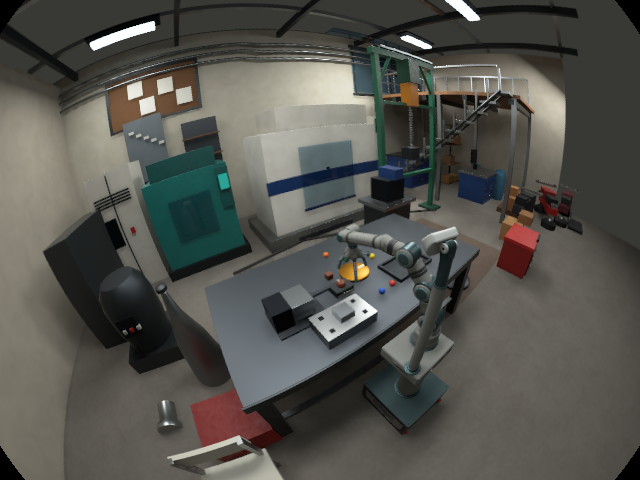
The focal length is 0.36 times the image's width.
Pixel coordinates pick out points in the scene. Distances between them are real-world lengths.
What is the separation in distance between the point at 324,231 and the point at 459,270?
2.859 meters

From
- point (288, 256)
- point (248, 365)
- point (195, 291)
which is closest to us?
point (248, 365)

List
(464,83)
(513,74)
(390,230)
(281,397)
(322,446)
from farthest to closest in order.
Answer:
(464,83), (513,74), (390,230), (322,446), (281,397)

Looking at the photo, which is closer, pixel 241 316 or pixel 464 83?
pixel 241 316

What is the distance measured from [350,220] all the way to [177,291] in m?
3.433

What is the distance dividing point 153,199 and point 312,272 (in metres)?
2.742

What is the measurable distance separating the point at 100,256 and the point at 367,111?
7512mm

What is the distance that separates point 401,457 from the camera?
106.9 centimetres

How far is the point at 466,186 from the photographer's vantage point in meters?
5.207

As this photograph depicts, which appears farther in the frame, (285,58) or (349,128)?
(285,58)

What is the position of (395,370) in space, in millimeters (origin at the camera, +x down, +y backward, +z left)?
(1017, -1522, -588)

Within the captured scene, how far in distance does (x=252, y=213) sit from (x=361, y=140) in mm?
3231

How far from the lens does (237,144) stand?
15.790ft

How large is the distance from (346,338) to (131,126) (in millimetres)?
5388

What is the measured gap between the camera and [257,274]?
191.8cm

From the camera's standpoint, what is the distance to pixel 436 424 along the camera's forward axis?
1.242 metres

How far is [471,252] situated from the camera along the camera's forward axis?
1841 millimetres

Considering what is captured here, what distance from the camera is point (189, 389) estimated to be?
1.679 metres

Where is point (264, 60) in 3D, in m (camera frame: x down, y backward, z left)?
(-4.334, -4.238, 1.340)

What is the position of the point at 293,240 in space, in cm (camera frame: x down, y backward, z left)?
(0.9, -400.8, 46.5)

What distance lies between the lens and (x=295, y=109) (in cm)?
326.7

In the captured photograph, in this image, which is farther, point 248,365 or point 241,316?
point 241,316

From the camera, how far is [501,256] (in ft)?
8.859
